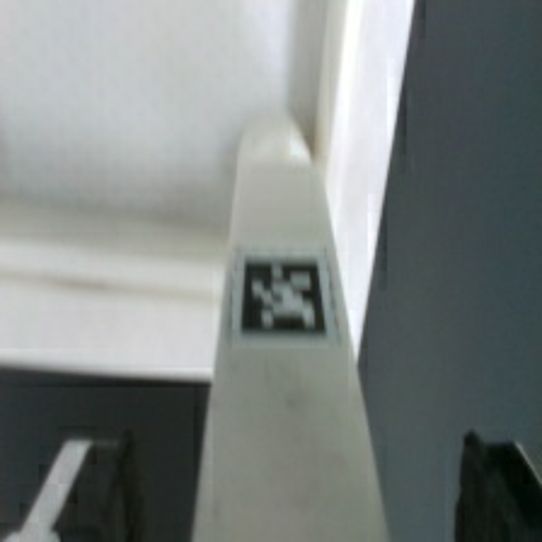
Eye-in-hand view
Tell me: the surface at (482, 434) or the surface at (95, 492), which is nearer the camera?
The surface at (95, 492)
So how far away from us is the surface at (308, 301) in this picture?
Approximately 9.6 centimeters
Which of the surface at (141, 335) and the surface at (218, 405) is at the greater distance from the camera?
The surface at (141, 335)
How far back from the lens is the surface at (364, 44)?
Approximately 14.9 centimeters
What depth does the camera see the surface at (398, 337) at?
Approximately 22.2 centimeters
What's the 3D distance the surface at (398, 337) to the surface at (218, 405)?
Approximately 16.8 centimeters
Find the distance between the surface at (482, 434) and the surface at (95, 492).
Approximately 24.9 centimeters
